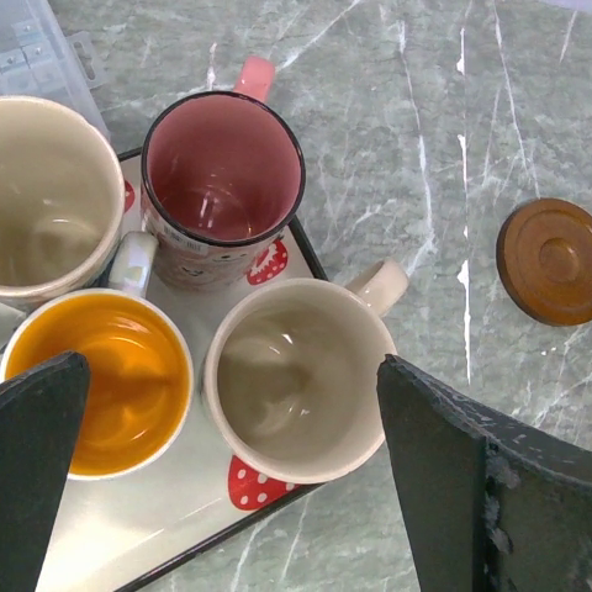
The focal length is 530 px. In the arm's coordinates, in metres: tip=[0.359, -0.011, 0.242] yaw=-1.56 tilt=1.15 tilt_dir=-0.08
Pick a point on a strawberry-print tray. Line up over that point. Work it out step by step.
Strawberry-print tray: at (138, 521)
Going straight down, the gripper lands at: (190, 392)
Gap right in the picture ≈ -0.019 m
Gap up in the picture ≈ -0.074 m
Picture right, in the arm's axes = (cos(yaw), sin(yaw)) = (cos(-1.56), sin(-1.56)) = (0.011, -1.000)
Picture up, in the arm's axes = (-sin(yaw), cos(yaw)) = (1.000, 0.011)
Move = gap right × picture right + gap up × picture up = -0.019 × (0.011, -1.000) + (-0.074) × (1.000, 0.011) = (-0.074, 0.018) m
Target = tip + move = (0.359, -0.011) + (-0.074, 0.018) = (0.285, 0.007) m
Length of the move = √((-0.074)² + 0.018²) = 0.076 m
Lined up already (within 0.02 m)? 0.076 ≥ 0.02, so no
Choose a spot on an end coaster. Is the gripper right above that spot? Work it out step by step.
End coaster: at (555, 255)
Going straight down, the gripper lands at: (190, 392)
Gap right in the picture ≈ 0.312 m
Gap up in the picture ≈ 0.131 m
Picture right, in the arm's axes = (cos(yaw), sin(yaw)) = (cos(-1.56), sin(-1.56)) = (0.011, -1.000)
Picture up, in the arm's axes = (-sin(yaw), cos(yaw)) = (1.000, 0.011)
Move = gap right × picture right + gap up × picture up = 0.312 × (0.011, -1.000) + 0.131 × (1.000, 0.011) = (0.134, -0.311) m
Target = tip + move = (0.359, -0.011) + (0.134, -0.311) = (0.493, -0.322) m
Length of the move = √(0.134² + (-0.311)²) = 0.339 m
Lined up (within 0.02 m)? 0.339 ≥ 0.02, so no
